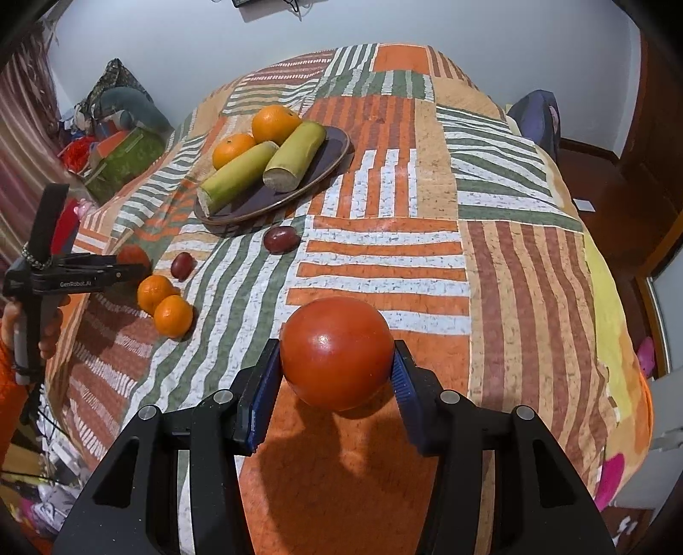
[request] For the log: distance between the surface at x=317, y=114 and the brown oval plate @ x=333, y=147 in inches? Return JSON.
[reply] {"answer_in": 5.8}
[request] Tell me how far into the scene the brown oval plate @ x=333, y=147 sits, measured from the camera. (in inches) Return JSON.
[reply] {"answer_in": 10.3}
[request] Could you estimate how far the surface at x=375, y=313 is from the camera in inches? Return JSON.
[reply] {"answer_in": 4.3}
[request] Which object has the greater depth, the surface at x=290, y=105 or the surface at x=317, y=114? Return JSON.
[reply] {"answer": "surface at x=290, y=105"}
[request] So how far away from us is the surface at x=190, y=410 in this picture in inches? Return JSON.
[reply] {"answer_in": 2.8}
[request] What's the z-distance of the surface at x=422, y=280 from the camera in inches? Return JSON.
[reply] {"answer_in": 6.4}
